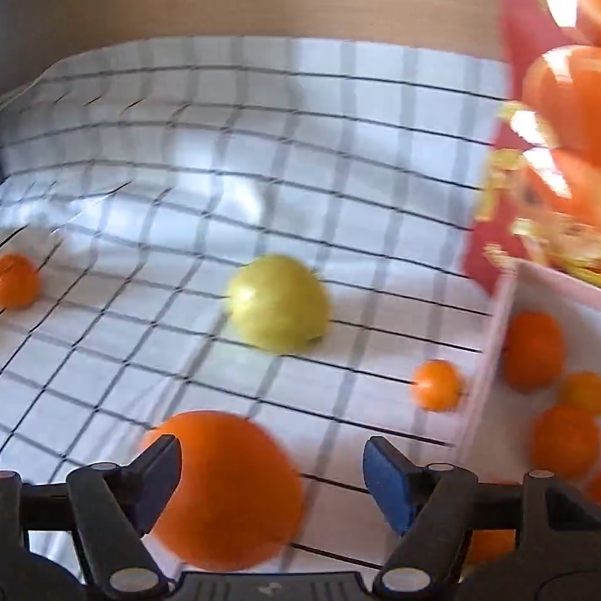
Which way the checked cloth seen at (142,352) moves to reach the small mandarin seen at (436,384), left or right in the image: right.
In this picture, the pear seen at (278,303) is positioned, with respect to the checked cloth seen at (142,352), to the right.
